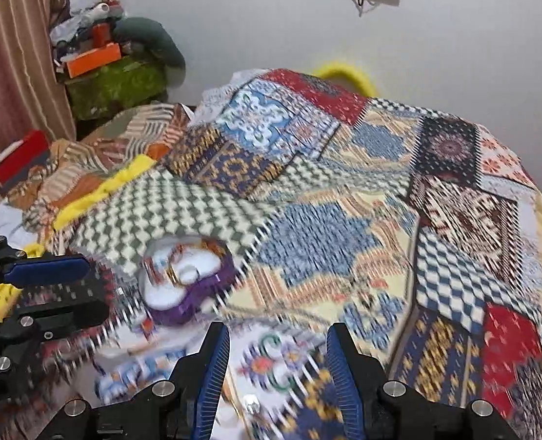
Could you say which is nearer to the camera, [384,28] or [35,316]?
[35,316]

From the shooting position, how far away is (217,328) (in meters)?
0.110

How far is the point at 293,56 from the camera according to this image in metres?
1.274

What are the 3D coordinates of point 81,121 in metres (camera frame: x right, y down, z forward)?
(-1.137, -0.634, 1.500)

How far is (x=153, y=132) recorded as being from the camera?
3.152 ft

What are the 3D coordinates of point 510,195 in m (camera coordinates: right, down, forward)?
(0.458, -0.065, 0.445)

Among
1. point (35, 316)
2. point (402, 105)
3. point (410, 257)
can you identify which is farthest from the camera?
point (402, 105)

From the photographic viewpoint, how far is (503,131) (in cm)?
100.8

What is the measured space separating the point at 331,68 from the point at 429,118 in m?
0.745

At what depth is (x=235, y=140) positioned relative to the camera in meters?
0.533

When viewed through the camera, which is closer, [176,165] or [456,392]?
[456,392]

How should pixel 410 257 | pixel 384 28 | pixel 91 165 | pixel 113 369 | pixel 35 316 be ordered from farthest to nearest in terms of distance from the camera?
pixel 384 28, pixel 91 165, pixel 410 257, pixel 113 369, pixel 35 316

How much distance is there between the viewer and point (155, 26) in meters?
1.254

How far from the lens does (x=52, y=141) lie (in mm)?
1427

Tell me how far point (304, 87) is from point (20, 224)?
31.62 inches

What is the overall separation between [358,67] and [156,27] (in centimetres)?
102.5

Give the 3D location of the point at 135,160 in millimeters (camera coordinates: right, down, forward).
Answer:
(-291, -136, 601)

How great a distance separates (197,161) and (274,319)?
33.5 centimetres

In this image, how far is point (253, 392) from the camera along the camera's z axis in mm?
188

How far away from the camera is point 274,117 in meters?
0.563

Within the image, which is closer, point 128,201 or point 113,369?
point 113,369

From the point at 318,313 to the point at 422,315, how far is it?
9.7 centimetres

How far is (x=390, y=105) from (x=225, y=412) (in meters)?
0.757
